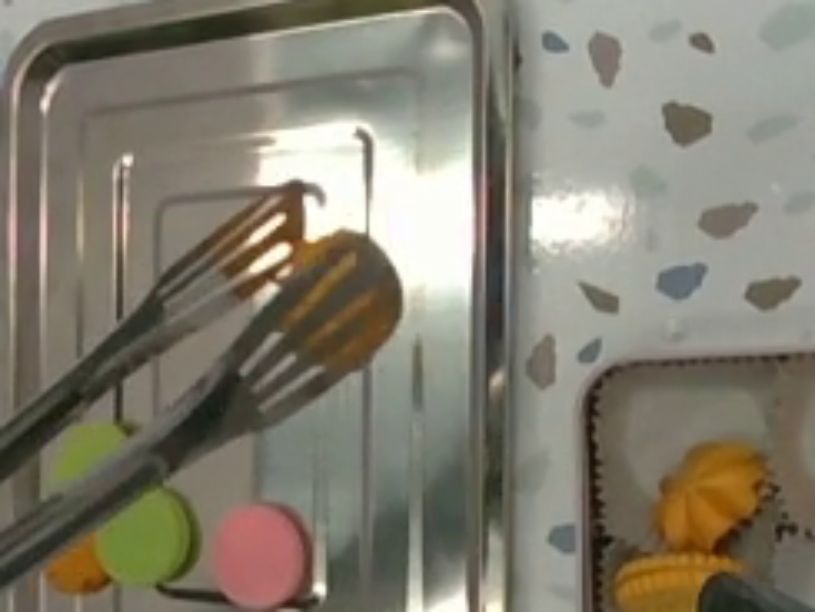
[request] How must the orange swirl cookie at (660, 583) translate in the camera frame (left/right, up/down, forward/back) to arrive where the orange flower cookie at (713, 493) is?
[reply] Right by 0.019 metres, up by 0.029 metres, forward by 0.005 metres
[request] Is the orange swirl cookie at (660, 583) sitting left or right of the pink round cookie at (261, 543) in the photo?
[reply] Right
[request] Is the orange flower cookie at (713, 493) less than 0.06 metres wide from edge to edge? Write 1 for yes and 0 for no.
[reply] 1
